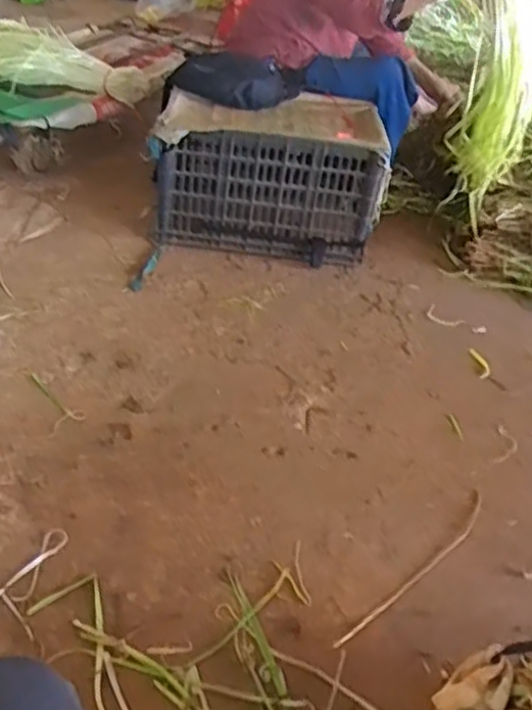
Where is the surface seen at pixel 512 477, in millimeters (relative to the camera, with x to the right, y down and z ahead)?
(414, 205, 1208)

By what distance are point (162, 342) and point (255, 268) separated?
0.36 meters

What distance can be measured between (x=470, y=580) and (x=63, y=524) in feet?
1.93

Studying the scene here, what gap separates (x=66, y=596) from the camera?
0.92 metres

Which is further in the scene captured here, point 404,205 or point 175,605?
point 404,205

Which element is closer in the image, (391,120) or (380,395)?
(380,395)

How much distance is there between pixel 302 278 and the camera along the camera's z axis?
1601 millimetres

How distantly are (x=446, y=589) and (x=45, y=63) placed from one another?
156.4cm

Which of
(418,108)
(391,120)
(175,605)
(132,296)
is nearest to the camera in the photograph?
(175,605)

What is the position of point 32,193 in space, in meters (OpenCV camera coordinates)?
(-0.603, -0.416, 1.758)

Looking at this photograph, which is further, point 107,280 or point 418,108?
point 418,108

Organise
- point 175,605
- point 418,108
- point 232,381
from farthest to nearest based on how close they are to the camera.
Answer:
point 418,108 → point 232,381 → point 175,605

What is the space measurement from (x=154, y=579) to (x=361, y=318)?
767mm

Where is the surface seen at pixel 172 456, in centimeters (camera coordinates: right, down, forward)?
(-15.3, 16.3, 113.6)

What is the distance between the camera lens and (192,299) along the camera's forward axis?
148.7cm

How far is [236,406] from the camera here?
1.23 m

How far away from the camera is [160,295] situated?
1481 mm

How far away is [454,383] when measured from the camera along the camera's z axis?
1380 millimetres

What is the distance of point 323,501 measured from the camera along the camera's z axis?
1093mm

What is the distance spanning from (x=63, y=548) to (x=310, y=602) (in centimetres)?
34.8

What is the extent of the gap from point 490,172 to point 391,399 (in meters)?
0.75

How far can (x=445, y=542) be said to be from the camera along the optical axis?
1.07 m

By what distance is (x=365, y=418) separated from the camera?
1.26m
